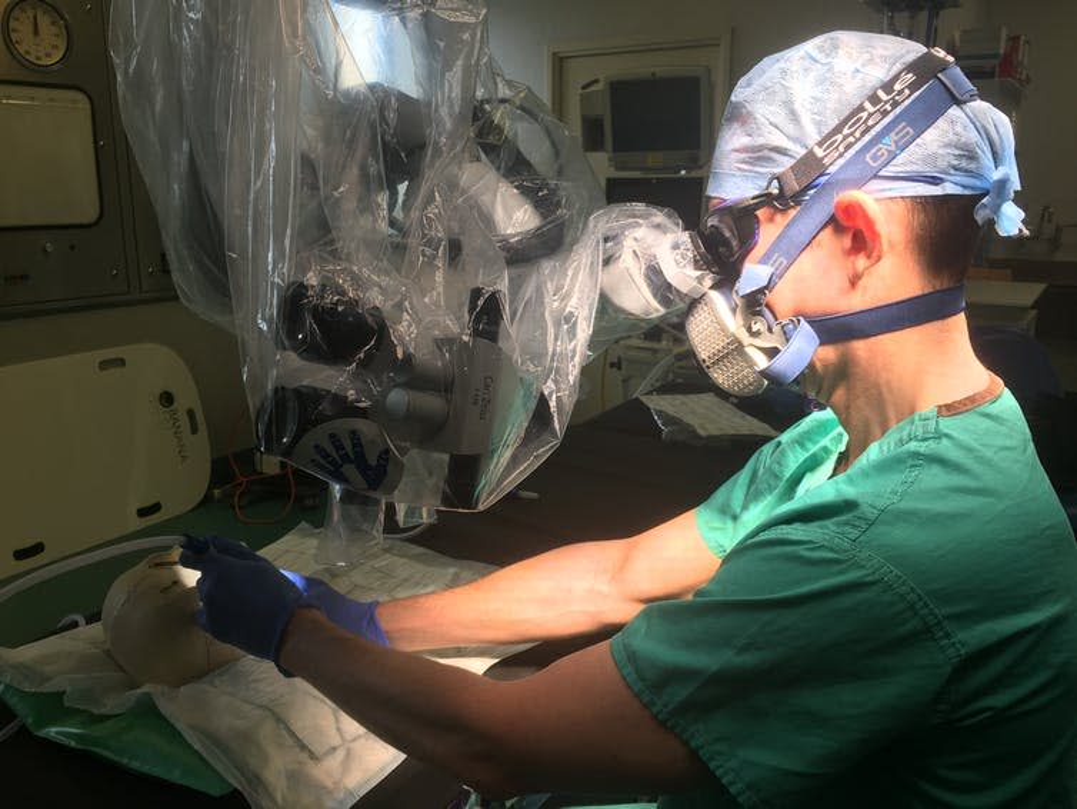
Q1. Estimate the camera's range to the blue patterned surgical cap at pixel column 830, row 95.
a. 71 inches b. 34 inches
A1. b.

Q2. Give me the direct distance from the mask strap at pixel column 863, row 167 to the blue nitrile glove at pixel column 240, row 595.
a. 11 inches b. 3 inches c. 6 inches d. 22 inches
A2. d.

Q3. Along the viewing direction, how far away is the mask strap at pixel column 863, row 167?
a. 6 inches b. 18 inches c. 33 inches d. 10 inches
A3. c.

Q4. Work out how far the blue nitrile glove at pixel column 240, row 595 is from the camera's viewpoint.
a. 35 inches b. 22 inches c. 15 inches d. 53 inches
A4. a.

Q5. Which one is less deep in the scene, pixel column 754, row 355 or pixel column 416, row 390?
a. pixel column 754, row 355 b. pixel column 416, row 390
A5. b.

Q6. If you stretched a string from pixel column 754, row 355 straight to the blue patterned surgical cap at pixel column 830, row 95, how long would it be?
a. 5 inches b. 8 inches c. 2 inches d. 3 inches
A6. b.

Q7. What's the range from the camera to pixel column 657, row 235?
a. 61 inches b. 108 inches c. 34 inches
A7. c.

